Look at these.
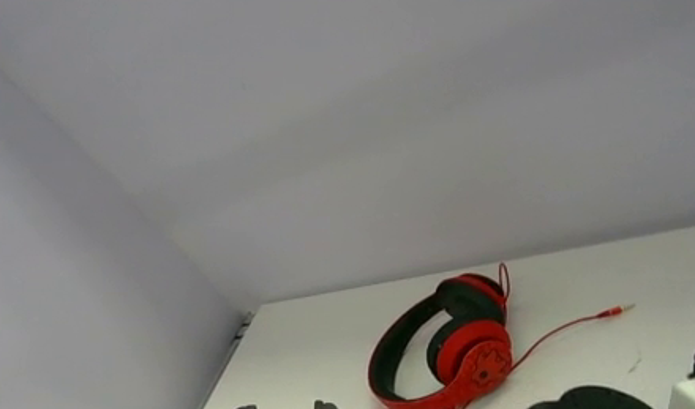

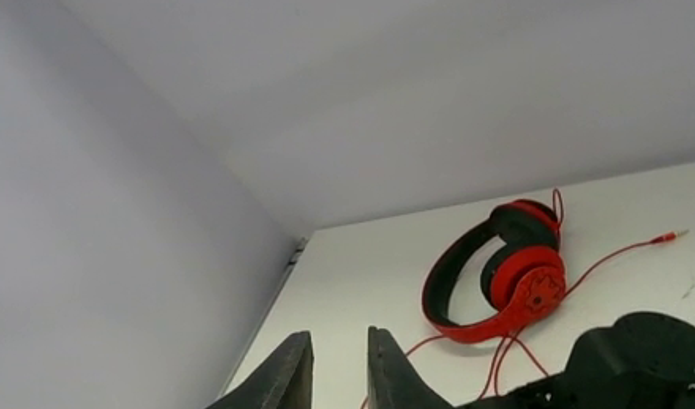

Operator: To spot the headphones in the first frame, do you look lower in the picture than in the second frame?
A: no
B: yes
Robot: B
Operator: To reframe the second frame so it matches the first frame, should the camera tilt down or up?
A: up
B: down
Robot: A
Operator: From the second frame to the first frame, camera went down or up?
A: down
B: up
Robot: B
